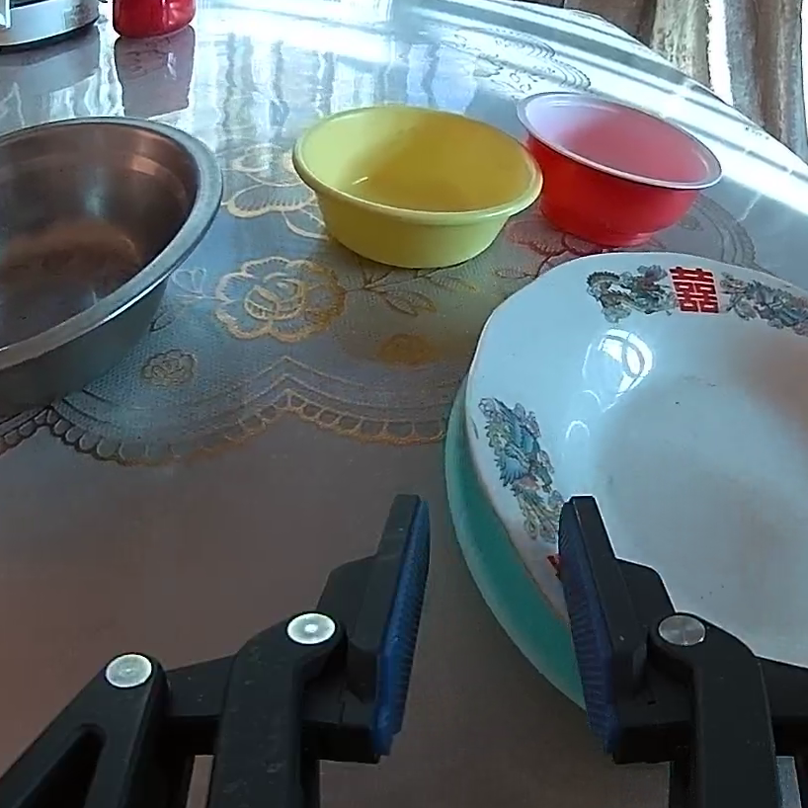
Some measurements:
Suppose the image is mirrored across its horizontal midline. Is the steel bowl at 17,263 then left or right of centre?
left
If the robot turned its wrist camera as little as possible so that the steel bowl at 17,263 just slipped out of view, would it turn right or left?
right
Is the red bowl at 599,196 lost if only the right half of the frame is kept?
no
